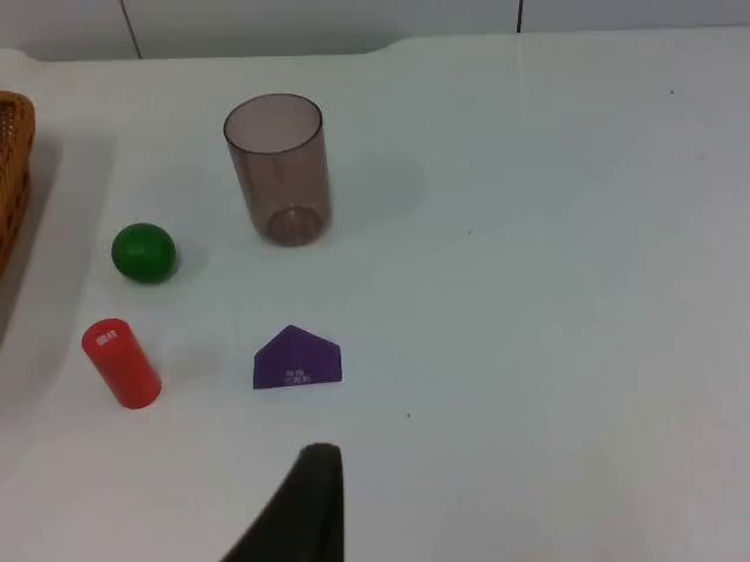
If columns are counted from the image's left edge, is the cup's column number minus the green ball's negative or positive?
A: negative
B: positive
B
Setting something down next to the green ball but not between the green ball and the cup, which side of the green ball should it go, left or right?
A: left
B: right
A
